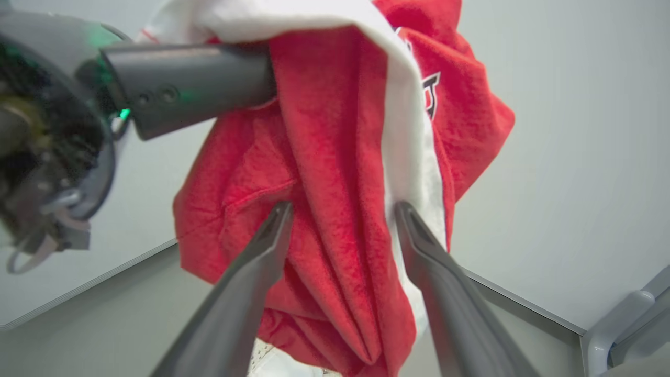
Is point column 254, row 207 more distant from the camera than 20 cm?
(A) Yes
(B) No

B

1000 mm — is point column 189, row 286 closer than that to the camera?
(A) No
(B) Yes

B

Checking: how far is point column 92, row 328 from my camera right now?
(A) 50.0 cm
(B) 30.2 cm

A

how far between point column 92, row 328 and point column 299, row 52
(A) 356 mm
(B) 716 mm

B

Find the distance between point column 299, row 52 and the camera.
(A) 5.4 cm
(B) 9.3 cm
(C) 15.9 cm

B

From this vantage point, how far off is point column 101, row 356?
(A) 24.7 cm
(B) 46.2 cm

B

